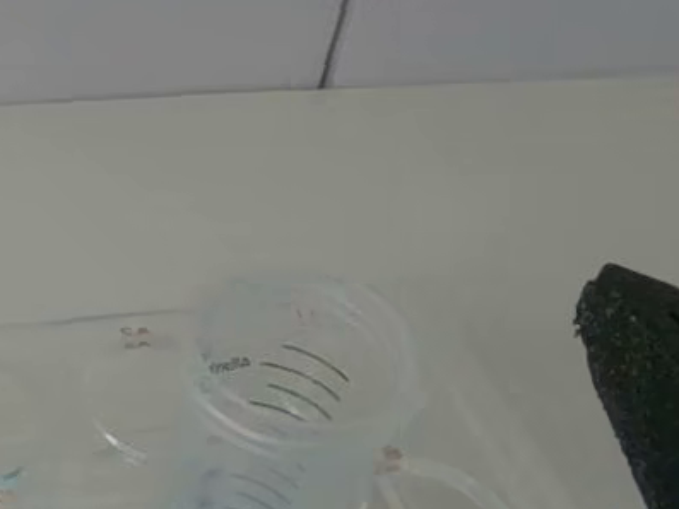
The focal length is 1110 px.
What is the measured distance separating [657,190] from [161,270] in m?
0.203

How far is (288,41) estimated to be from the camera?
43.0cm

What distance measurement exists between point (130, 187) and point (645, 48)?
0.805 feet

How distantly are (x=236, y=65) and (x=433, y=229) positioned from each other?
0.098 metres

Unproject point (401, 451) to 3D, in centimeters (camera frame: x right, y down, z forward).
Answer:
(1.6, 5.5, 31.7)

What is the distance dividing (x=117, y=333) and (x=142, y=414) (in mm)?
32

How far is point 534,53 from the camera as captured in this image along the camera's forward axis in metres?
0.489

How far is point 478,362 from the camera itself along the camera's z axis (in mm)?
358

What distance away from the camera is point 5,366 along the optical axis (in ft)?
0.987

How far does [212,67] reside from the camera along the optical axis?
424mm

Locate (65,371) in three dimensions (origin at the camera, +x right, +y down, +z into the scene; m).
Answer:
(-0.077, 0.033, 0.305)

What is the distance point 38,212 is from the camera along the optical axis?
0.355 m

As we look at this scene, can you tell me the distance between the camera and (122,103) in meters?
0.414

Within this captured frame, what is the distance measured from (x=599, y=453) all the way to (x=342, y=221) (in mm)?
112

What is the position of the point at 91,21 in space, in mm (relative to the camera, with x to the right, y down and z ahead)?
(-87, -83, 387)

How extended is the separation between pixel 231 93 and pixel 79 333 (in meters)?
0.149

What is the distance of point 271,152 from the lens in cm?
41.2

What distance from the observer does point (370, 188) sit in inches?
16.16
